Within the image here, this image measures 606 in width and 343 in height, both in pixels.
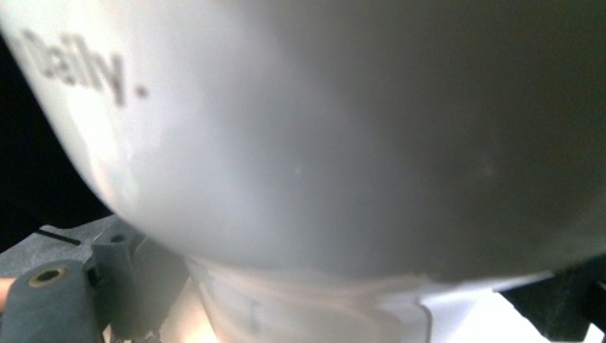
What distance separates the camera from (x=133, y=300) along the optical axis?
72mm

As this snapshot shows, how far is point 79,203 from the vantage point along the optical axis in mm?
1376

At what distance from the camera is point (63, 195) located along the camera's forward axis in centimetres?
133.0

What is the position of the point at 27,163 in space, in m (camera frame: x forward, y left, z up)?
(1.214, 1.081, 0.030)

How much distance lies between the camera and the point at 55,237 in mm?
1464

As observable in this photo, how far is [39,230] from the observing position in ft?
4.609

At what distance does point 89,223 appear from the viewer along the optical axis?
1.483 metres

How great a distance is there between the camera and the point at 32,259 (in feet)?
4.762

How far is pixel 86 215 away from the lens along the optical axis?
140.9 centimetres

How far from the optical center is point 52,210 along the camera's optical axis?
4.369 ft
